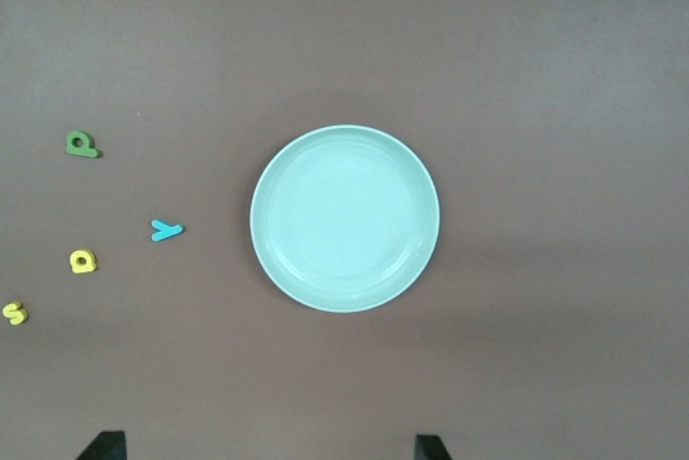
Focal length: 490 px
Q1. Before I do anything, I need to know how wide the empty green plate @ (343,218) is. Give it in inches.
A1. Approx. 8 in.

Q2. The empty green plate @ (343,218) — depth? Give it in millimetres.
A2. Approx. 534 mm.

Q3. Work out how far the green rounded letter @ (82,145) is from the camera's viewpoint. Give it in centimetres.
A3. Approx. 51 cm.

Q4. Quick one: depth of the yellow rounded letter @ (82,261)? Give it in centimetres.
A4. Approx. 55 cm.

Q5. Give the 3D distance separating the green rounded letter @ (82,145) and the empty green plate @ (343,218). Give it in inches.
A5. Approx. 11 in.

